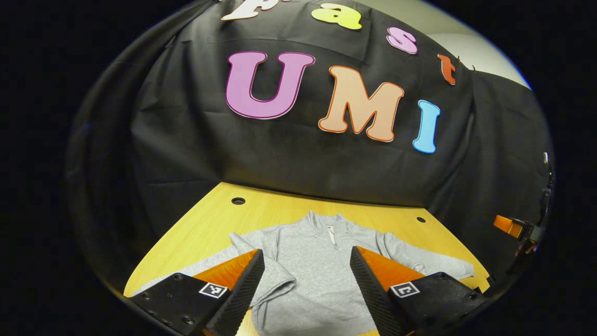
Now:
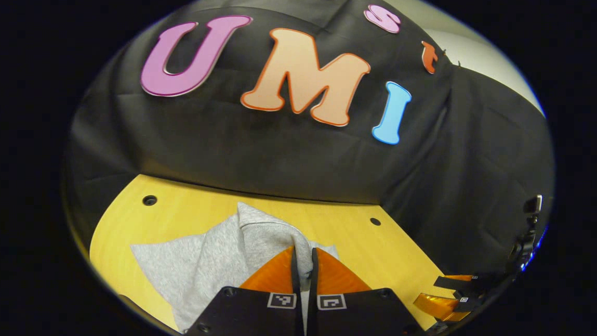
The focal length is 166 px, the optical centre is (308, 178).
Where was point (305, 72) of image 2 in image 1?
[359, 101]
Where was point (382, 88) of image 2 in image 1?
[415, 106]
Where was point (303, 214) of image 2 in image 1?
[364, 212]
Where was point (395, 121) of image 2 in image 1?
[430, 134]
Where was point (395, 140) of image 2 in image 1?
[432, 150]
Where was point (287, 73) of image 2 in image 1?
[347, 103]
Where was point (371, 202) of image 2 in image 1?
[416, 204]
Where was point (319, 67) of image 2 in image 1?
[368, 97]
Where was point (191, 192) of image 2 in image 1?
[272, 195]
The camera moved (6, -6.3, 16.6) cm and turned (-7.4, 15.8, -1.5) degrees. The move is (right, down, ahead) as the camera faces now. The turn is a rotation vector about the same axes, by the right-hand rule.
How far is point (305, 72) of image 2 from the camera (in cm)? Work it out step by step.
Match in image 1: (359, 101)
Lens distortion: too large to triangulate
Depth ≈ 36.7 cm
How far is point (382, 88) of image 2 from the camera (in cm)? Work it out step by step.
Match in image 1: (415, 106)
Lens distortion: too large to triangulate
Depth ≈ 43.0 cm
